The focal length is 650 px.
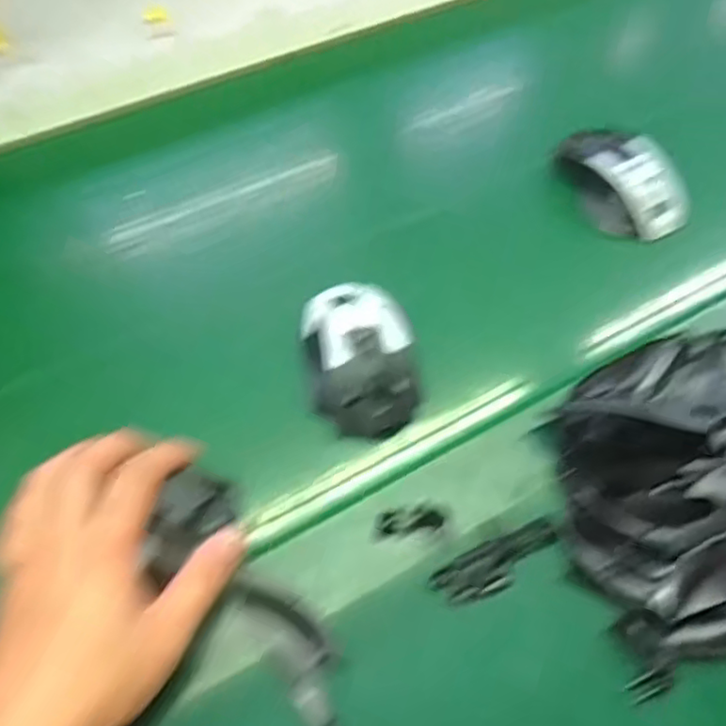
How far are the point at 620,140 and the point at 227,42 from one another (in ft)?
1.199

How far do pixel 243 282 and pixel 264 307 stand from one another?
0.041 m

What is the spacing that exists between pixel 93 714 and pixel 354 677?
12.8 centimetres

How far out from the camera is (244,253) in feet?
1.926

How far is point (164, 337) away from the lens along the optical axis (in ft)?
1.725

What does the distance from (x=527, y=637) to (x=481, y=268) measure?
506 mm

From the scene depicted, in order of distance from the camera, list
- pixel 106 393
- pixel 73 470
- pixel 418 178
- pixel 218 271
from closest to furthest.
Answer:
pixel 73 470 < pixel 106 393 < pixel 218 271 < pixel 418 178

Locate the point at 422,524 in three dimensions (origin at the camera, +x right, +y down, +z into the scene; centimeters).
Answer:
(3.5, 9.6, 38.6)

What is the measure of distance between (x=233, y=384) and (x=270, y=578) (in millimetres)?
278

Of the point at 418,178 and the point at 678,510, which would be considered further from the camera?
the point at 418,178

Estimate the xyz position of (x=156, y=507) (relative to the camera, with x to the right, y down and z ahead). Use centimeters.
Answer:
(-11.1, 7.8, 34.9)

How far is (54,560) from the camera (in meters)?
0.324

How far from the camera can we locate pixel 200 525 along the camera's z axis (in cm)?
37.4

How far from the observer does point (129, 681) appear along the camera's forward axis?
303 millimetres

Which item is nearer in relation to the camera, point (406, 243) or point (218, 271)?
point (218, 271)

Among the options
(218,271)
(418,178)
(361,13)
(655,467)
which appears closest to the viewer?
(655,467)

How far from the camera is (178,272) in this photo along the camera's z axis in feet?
1.731

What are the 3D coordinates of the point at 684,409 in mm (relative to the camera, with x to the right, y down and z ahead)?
(202, 29, 408)

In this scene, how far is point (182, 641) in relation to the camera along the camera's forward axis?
327 millimetres

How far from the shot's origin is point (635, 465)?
0.401 m

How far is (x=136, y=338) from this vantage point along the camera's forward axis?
0.498m

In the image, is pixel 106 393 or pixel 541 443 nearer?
pixel 541 443

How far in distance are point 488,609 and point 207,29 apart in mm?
558
